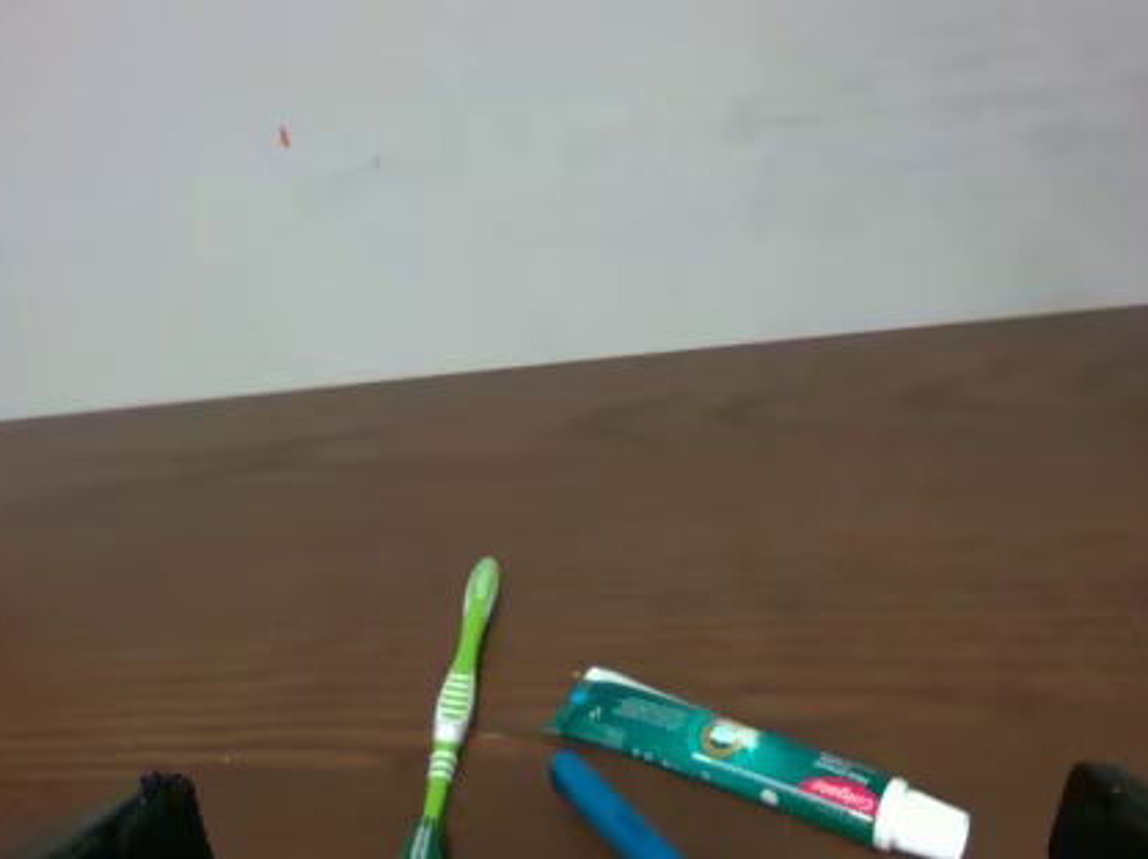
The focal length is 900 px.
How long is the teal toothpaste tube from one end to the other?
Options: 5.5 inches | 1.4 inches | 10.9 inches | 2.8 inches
5.5 inches
